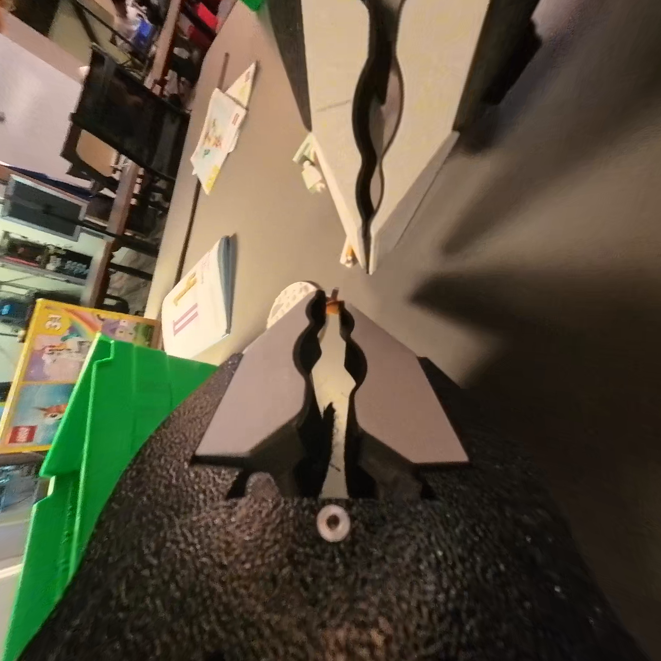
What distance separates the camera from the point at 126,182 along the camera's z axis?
1975 mm

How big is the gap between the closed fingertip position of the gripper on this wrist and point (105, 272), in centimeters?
232.8

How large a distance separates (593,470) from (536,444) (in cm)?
1.6

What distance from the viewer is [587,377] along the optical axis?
3.83 inches

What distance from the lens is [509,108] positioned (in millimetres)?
135

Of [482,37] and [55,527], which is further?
[55,527]

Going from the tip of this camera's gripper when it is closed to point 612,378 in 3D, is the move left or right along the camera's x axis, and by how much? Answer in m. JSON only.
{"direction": "right", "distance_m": 0.094}

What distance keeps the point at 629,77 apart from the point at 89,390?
1.289 ft

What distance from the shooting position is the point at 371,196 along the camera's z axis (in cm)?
18.7

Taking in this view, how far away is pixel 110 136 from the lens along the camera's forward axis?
155.3cm

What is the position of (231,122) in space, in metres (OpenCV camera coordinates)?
(-0.144, -0.302, 0.403)

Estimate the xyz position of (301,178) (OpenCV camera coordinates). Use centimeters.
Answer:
(-2.7, -13.9, 25.3)

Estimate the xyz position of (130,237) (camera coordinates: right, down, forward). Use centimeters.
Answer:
(-144.8, -67.1, 200.6)

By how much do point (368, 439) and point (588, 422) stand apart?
0.272ft

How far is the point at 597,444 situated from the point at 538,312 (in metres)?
0.049

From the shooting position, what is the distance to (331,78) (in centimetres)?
10.3

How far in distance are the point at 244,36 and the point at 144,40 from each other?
4069 mm

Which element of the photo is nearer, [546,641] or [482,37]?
[546,641]

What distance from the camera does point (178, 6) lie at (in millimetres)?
2167

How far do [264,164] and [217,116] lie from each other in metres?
0.243

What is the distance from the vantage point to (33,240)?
4780mm

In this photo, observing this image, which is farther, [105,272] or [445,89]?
[105,272]

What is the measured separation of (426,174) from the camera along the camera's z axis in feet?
0.352

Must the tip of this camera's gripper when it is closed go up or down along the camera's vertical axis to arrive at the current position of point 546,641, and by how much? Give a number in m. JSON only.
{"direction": "down", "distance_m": 0.058}

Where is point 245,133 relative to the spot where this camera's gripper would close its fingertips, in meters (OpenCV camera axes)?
(-0.113, -0.248, 0.219)

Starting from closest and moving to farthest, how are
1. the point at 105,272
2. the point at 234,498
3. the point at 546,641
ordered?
the point at 546,641 → the point at 234,498 → the point at 105,272

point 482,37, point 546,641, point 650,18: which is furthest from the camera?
point 650,18
